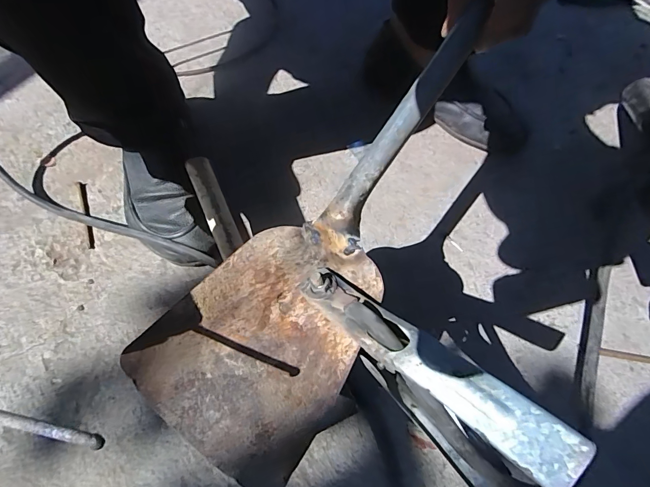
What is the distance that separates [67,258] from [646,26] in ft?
3.27

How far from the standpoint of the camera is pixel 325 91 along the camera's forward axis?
57.8 cm

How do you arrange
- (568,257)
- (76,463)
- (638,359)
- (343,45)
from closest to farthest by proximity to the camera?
(76,463)
(638,359)
(568,257)
(343,45)

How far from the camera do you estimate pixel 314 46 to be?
62.6cm

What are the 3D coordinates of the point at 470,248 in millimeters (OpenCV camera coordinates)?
(177, 8, 464)

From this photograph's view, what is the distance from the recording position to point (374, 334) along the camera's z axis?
196mm

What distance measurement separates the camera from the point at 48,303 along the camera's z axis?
0.38 meters

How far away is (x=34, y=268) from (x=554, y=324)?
0.58m

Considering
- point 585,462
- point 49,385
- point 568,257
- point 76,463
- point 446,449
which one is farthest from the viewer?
point 568,257

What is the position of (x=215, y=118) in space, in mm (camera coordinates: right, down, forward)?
(-154, -173, 533)

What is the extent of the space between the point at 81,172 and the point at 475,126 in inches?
20.24

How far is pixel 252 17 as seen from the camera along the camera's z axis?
2.137ft

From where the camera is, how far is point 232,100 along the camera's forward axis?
21.94 inches

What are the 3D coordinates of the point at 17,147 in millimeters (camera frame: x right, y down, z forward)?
(-398, -123, 480)

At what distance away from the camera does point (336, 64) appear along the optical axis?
603 mm

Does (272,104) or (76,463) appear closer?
(76,463)

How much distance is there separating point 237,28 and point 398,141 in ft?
1.62

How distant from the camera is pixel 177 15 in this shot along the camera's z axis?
65.1cm

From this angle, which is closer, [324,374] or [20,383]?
[324,374]

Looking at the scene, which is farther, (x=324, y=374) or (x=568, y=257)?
(x=568, y=257)

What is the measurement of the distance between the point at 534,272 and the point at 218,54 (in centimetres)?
55.0

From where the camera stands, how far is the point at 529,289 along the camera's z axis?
44.5 centimetres

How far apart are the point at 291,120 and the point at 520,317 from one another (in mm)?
397
